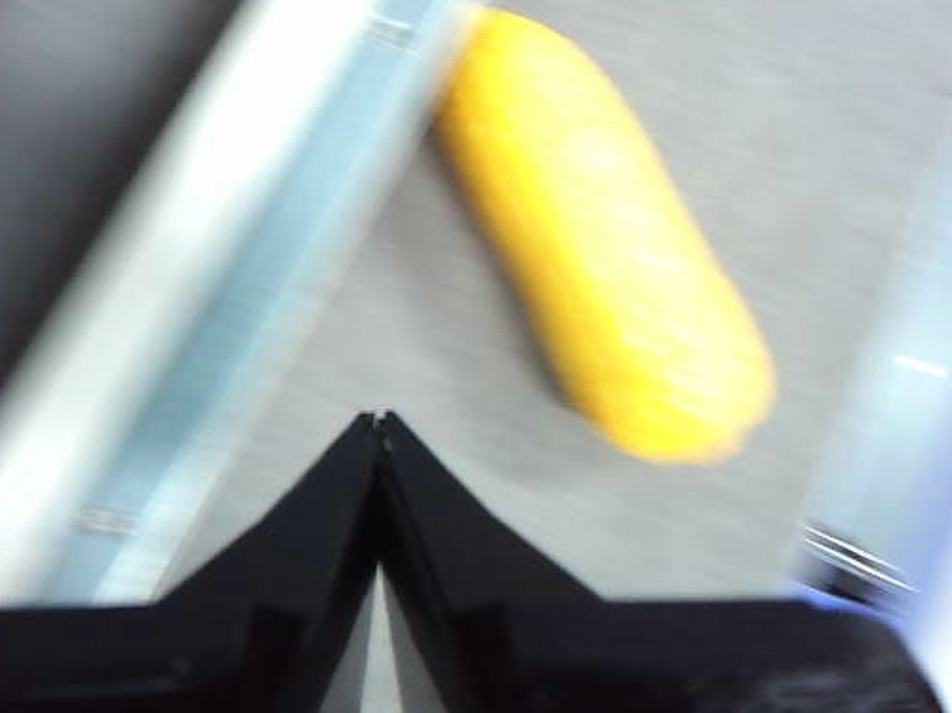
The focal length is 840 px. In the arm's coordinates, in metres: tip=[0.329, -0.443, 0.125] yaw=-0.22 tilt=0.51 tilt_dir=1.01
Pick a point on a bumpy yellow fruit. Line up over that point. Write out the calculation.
Bumpy yellow fruit: pixel (651, 338)
Where the gripper would land: (306, 424)
Offset right in the image ≈ 0.086 m
Offset up in the image ≈ 0.022 m
Image right, in the arm's axes = (cos(yaw), sin(yaw)) = (cos(-0.22), sin(-0.22)) = (0.976, -0.218)
Image up, in the arm's axes = (-sin(yaw), cos(yaw)) = (0.218, 0.976)
Move = offset right × image right + offset up × image up = 0.086 × (0.976, -0.218) + 0.022 × (0.218, 0.976) = (0.089, 0.003) m
Target = tip + move = (0.329, -0.443) + (0.089, 0.003) = (0.418, -0.440) m
Distance to move = √(0.089² + 0.003²) = 0.089 m
Lined up to begin with (within 0.02 m)? 0.089 ≥ 0.02, so no
